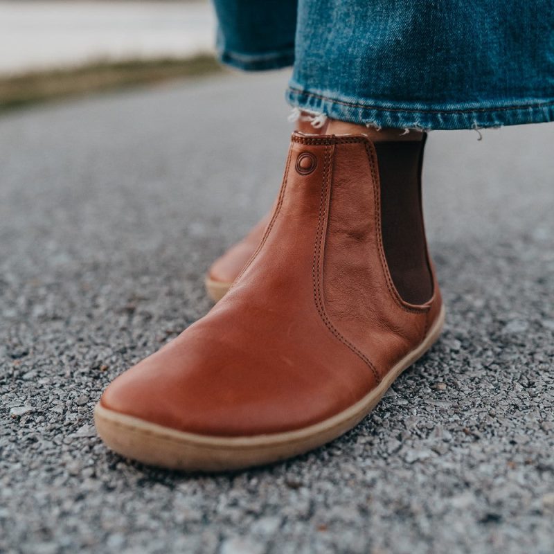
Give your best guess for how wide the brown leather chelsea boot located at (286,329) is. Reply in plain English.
Roughly 11.2 cm.
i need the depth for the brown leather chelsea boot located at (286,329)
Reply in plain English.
Its depth is about 60.2 cm.
